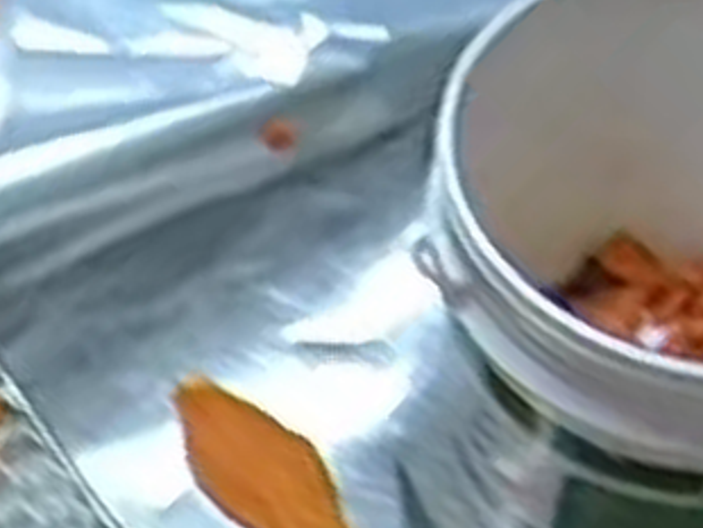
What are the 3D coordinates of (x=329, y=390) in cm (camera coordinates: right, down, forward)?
(-0.9, 5.4, 74.0)

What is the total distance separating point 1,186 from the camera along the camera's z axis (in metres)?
0.803

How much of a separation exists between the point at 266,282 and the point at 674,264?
180 mm

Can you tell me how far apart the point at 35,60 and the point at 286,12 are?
0.410 ft

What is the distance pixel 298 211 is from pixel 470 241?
0.758 ft

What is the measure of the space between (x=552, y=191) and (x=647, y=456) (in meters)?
0.189

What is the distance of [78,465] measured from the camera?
709 mm

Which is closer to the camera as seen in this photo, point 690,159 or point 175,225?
point 690,159

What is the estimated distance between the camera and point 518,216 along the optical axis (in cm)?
77.4

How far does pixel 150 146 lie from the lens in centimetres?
81.8

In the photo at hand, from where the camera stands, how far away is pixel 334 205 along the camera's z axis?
80.7 centimetres

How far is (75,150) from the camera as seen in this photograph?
81.2cm

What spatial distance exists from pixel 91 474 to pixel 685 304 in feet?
0.871

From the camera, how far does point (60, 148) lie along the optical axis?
32.09 inches

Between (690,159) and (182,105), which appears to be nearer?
(690,159)

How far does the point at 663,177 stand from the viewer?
0.735 metres

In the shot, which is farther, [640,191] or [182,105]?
[182,105]

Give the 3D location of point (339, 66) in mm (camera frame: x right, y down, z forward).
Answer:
(-6, -95, 845)

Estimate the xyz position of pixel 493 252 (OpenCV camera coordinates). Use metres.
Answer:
(0.047, -0.004, 0.574)

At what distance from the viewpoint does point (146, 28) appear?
33.75 inches

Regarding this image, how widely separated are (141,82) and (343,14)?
0.105m
